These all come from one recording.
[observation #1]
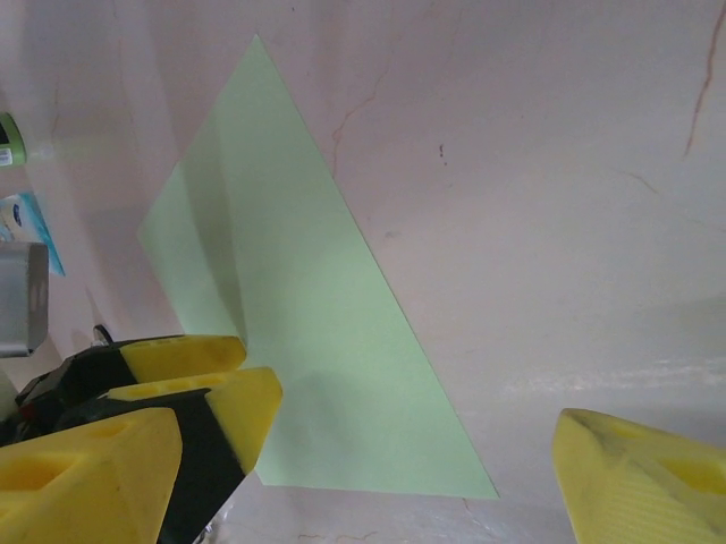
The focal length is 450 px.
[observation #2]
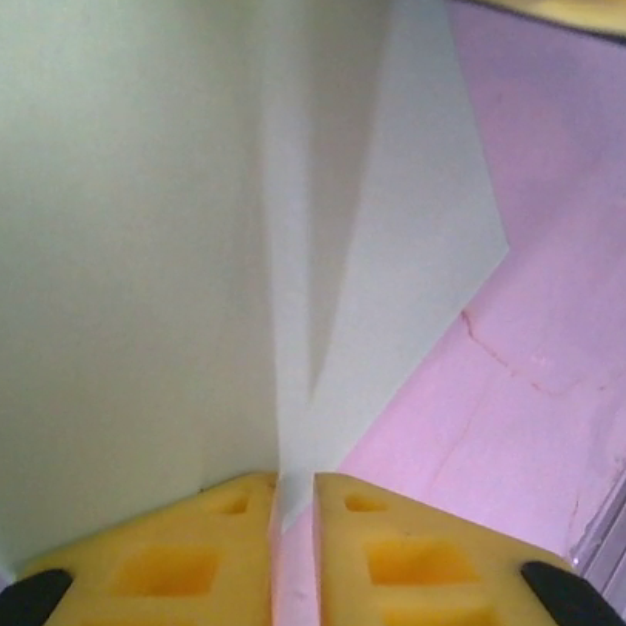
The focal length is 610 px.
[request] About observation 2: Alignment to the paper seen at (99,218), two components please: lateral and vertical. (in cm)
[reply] Move the gripper 2 cm left and 5 cm up.
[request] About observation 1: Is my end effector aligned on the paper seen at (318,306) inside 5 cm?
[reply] Yes
